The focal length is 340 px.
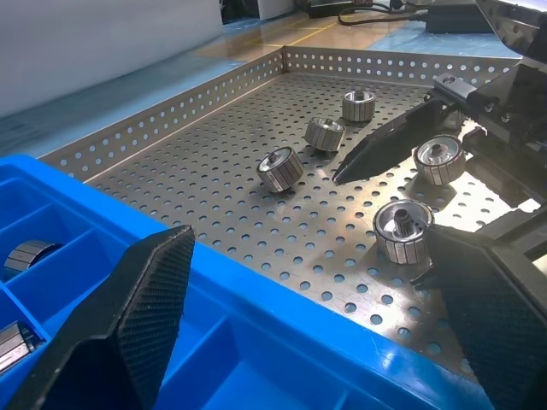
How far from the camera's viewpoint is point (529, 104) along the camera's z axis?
0.14 meters

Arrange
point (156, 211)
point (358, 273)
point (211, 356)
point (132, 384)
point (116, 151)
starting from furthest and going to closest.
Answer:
point (116, 151), point (156, 211), point (358, 273), point (211, 356), point (132, 384)

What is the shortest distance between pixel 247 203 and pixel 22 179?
17.1 cm

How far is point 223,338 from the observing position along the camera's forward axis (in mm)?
142

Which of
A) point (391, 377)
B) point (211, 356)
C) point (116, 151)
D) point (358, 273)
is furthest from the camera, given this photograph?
point (116, 151)

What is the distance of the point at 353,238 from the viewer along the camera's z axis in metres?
0.22

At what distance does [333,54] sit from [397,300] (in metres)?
0.41

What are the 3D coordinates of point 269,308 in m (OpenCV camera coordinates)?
(-0.002, 0.038, 0.125)

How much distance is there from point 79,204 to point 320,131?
0.20 m

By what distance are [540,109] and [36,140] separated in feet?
1.66

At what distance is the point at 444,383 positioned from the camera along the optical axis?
9.8 centimetres

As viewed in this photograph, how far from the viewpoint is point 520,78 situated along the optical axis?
0.15 meters

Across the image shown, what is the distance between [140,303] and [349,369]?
74 mm

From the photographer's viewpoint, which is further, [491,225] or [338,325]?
[491,225]

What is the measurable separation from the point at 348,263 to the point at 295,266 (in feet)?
0.11

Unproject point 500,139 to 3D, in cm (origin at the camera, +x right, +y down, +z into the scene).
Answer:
(10.5, -3.2, 15.5)

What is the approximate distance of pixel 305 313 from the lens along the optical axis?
4.77 inches

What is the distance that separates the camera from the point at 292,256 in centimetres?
21.6

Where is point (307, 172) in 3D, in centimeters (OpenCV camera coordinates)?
(2.9, -3.1, 29.6)

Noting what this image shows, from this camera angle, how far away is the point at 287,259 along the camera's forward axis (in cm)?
21.5

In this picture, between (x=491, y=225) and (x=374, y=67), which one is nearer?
(x=491, y=225)

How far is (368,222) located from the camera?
0.763 ft

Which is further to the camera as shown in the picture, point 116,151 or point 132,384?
point 116,151
